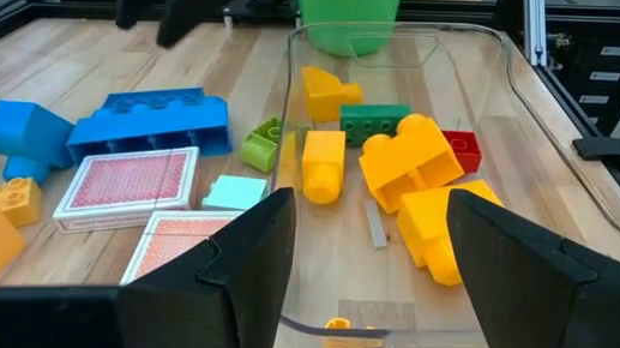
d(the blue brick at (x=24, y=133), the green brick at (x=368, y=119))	26.4 centimetres
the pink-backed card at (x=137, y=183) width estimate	9.1 centimetres
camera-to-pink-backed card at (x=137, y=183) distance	29.3 centimetres
